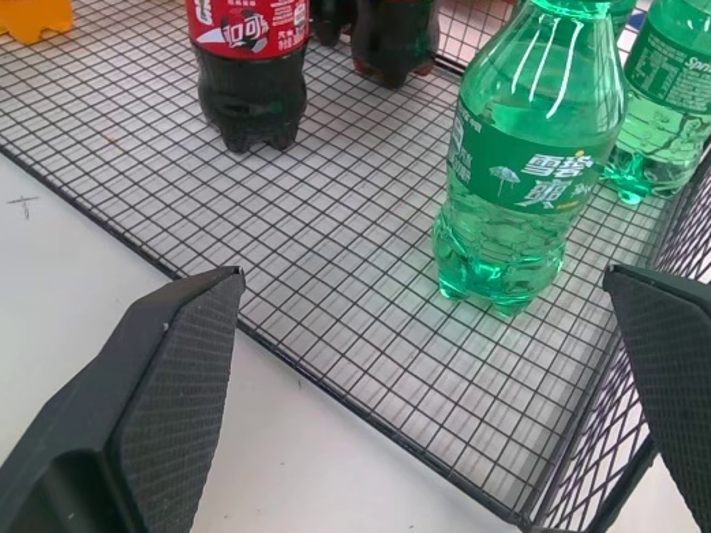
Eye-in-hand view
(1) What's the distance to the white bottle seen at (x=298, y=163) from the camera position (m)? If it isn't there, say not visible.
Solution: not visible
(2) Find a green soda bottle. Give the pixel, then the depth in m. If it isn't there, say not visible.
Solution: (x=535, y=135), 0.185m
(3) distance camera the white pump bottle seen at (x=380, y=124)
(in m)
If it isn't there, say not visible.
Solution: not visible
